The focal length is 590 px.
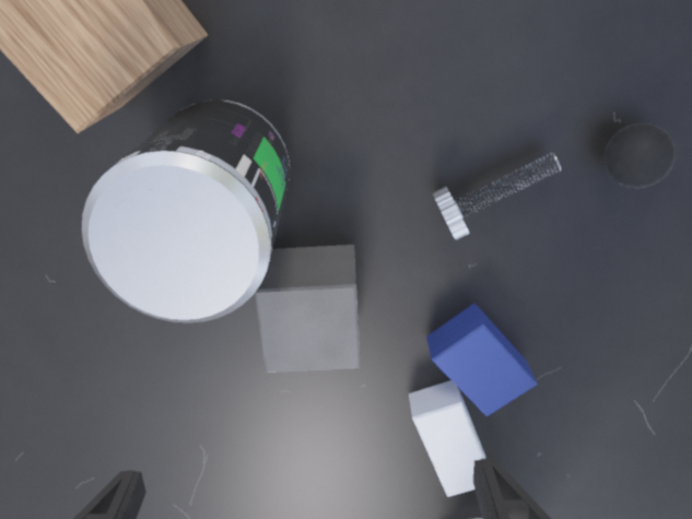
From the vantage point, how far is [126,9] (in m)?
0.24

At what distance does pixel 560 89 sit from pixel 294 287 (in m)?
0.17

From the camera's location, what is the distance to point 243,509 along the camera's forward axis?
44.5 cm

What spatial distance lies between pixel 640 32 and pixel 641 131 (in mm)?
51

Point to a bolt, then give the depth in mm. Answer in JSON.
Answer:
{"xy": [493, 191], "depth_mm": 320}

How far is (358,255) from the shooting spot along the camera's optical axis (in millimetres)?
355

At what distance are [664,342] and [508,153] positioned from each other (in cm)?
16.9

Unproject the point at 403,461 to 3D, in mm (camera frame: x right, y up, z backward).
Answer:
(42, -146, -425)

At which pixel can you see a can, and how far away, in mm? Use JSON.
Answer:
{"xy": [190, 213], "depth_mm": 226}

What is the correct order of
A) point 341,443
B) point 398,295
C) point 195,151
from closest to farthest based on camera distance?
1. point 195,151
2. point 398,295
3. point 341,443

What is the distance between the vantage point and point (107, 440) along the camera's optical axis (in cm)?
41.5

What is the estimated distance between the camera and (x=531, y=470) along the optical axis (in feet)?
1.41

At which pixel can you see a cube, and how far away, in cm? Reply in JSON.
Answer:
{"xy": [88, 35], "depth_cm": 24.4}

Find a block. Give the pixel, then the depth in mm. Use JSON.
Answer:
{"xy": [309, 309], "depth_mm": 310}

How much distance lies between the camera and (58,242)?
35.0cm

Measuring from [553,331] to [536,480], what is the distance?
0.13 m

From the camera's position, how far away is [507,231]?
1.145 ft

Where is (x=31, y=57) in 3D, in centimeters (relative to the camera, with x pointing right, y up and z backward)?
(-13.1, 8.4, -24.8)

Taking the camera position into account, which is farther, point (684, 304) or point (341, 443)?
point (341, 443)

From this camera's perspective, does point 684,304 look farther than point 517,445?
No

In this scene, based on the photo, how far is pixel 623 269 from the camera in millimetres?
360
